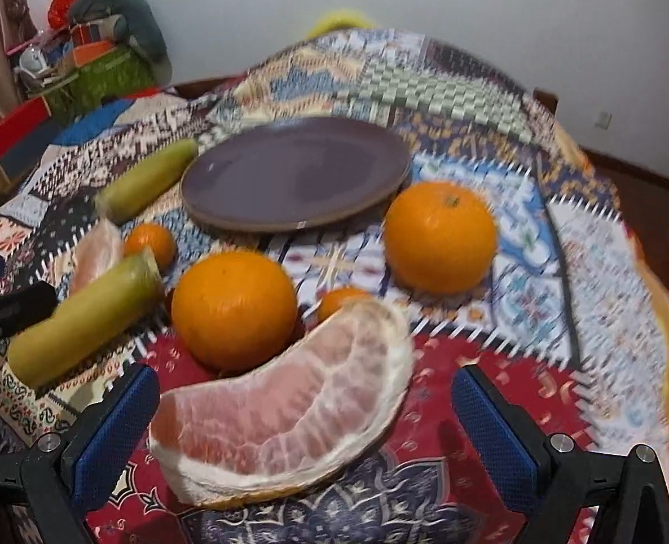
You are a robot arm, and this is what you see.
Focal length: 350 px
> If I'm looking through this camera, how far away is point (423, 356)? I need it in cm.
~16 cm.
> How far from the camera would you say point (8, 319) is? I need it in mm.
~95 mm.
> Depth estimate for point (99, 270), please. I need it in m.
~0.19 m.
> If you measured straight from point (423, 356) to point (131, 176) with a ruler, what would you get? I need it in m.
~0.27 m.
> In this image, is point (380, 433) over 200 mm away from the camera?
No.
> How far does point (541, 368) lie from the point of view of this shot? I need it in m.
~0.17 m.
